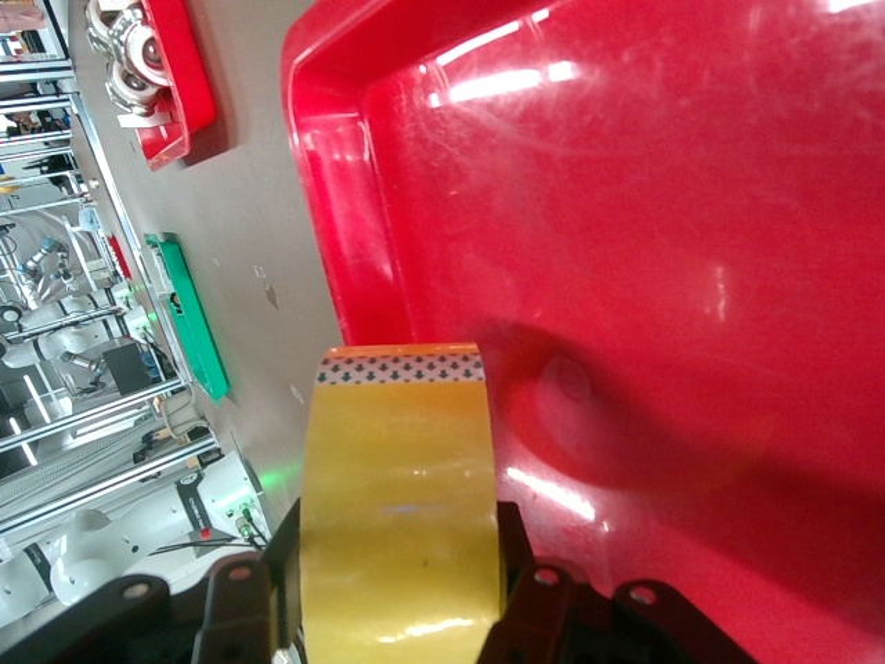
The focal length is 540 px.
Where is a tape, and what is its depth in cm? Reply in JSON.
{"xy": [401, 469], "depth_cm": 15.2}
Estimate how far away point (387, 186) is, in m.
0.246
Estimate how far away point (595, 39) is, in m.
0.133
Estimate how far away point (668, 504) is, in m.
0.169
